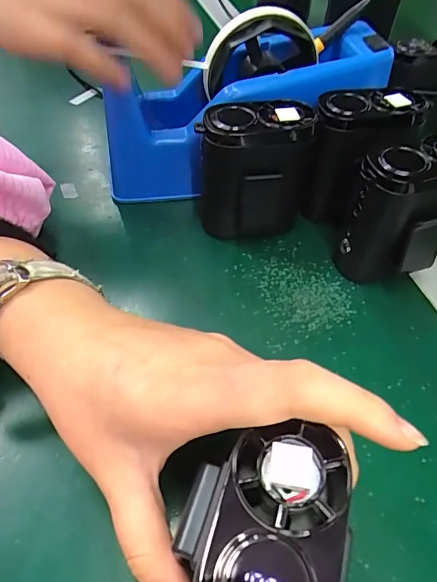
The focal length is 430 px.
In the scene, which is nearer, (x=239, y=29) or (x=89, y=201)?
(x=239, y=29)

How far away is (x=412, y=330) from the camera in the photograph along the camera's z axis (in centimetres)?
26.0

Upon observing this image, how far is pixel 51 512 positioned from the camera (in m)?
0.20

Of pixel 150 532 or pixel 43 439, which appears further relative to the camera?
pixel 43 439

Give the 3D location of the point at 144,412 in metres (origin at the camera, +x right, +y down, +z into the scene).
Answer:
(-0.024, 0.040, 0.140)

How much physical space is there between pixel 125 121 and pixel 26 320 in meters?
0.15

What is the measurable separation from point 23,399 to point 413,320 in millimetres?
228

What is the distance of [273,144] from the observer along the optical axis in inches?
9.85

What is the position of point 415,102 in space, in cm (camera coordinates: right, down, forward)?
(12.1, -11.5, 26.4)

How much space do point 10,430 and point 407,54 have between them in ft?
1.24

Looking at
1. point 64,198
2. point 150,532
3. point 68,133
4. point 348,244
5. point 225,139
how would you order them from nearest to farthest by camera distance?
point 150,532, point 225,139, point 348,244, point 64,198, point 68,133

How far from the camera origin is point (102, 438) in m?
0.15

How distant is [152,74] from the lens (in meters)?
0.30

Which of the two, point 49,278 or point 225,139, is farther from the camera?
point 225,139

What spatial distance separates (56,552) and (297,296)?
185 mm

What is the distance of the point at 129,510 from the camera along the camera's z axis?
0.15 metres

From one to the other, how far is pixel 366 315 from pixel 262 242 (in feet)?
0.28

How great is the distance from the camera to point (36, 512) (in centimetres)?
20.2

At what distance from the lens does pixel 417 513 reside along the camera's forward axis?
7.78 inches

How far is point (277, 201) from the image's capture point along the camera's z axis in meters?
0.28

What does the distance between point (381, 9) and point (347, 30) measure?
163mm

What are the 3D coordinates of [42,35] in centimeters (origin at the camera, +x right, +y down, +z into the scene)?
(-9.8, -14.2, 24.0)

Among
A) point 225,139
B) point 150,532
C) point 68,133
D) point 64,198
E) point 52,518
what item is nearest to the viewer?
point 150,532
